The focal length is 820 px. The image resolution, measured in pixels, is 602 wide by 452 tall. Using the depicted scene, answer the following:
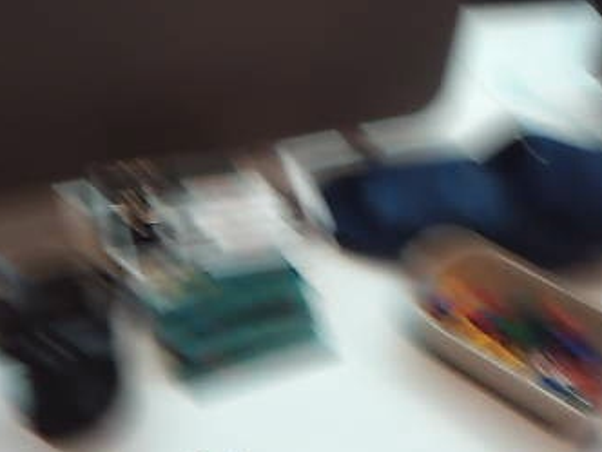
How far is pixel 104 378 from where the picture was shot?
619mm

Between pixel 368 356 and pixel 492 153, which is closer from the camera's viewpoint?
pixel 368 356

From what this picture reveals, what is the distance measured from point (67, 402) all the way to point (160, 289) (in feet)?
0.36

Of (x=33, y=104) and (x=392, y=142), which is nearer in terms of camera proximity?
(x=33, y=104)

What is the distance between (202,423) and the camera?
2.114 ft

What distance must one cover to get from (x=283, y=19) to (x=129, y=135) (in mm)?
177

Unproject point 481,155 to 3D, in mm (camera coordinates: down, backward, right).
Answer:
(-68, -784, 172)

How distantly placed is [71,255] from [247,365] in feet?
0.59

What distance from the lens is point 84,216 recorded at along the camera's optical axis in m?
0.72

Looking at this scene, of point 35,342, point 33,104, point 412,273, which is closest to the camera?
point 35,342

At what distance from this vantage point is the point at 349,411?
663mm

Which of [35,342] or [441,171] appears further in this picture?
[441,171]

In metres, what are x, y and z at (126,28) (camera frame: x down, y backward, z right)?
(-0.163, -0.668, -0.145)

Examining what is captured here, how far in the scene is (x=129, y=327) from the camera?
0.70 meters

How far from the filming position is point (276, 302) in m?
0.70

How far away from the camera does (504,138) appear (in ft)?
2.51

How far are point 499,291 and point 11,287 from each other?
0.41 meters

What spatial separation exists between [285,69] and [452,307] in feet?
0.88

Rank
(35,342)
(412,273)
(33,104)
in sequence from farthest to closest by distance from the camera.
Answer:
(412,273), (33,104), (35,342)

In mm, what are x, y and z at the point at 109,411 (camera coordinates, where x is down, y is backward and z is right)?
(139, -634, -144)

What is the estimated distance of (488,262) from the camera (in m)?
0.74

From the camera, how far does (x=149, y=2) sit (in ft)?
2.17

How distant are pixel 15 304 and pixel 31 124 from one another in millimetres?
185
